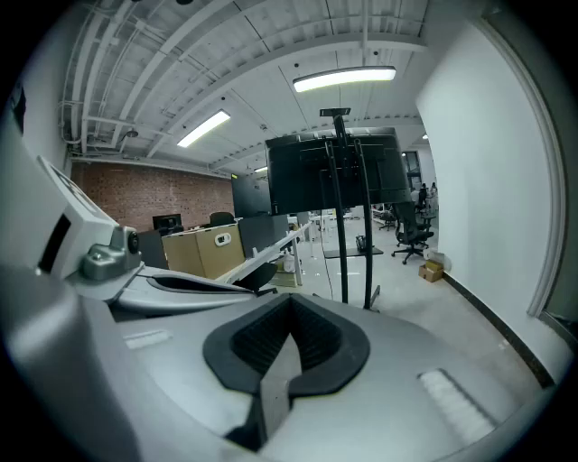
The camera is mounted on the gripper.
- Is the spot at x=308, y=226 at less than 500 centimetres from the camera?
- yep
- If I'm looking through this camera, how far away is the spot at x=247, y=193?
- 101.9 centimetres
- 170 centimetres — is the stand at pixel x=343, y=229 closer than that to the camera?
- yep
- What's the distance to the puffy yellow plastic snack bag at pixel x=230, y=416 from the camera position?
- puffy yellow plastic snack bag not found
